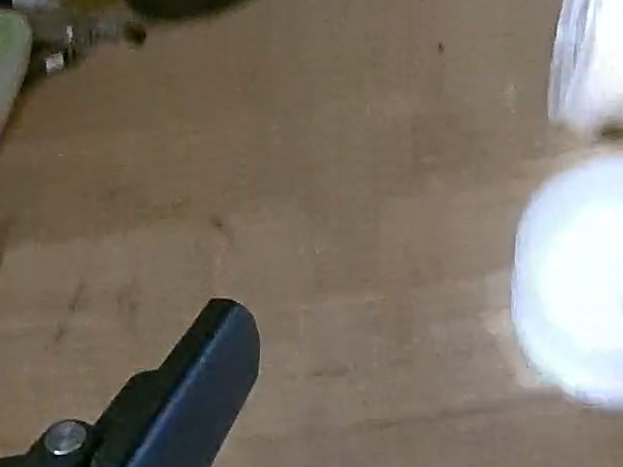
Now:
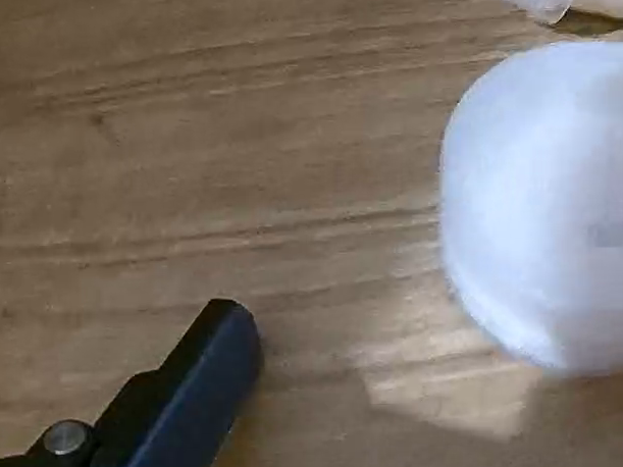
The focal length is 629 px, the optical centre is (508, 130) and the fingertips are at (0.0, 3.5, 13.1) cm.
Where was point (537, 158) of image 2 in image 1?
[582, 250]
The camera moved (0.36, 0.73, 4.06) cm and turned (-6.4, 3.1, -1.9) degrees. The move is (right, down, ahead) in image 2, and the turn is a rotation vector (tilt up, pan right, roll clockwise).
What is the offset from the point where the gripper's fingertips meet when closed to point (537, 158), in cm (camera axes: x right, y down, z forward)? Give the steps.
Match in image 1: (582, 250)
Lens distortion: too large to triangulate
Depth by eye ≈ 10.9 cm
Right of the camera = (x - centre x) × depth / focal length = (537 - 508) × 10.9 / 629 = 0.5 cm
Down from the camera = (y - centre y) × depth / focal length = (158 - 130) × 10.9 / 629 = 0.5 cm
Offset = (right, down, depth) - fingertips = (0.5, 0.5, 10.9) - (0.0, 3.5, 13.1) = (0.5, -3.0, -2.2) cm
Between the fingers? no
